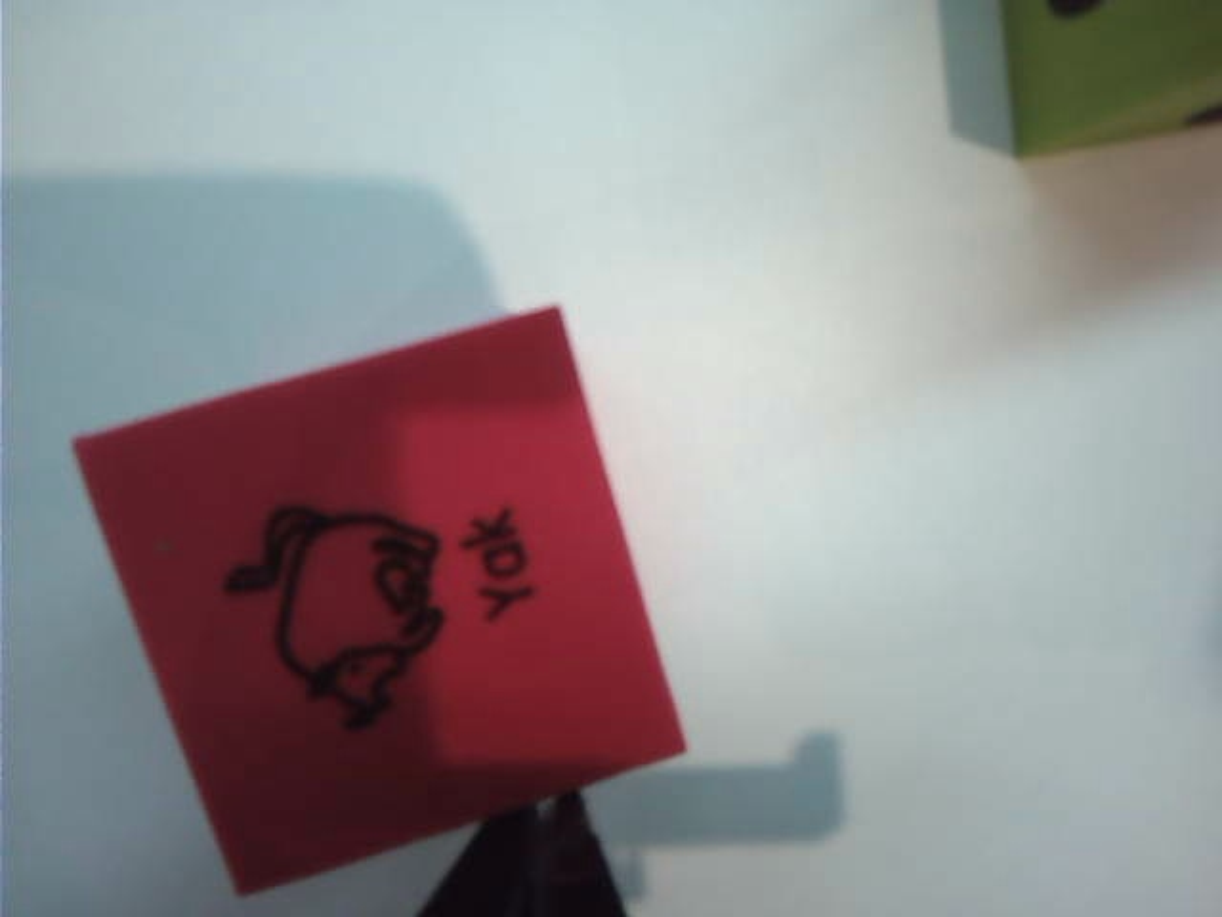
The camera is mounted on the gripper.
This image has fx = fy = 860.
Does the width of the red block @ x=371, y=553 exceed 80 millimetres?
no
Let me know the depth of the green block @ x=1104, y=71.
11.3 centimetres
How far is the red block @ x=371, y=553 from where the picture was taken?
8.6 centimetres
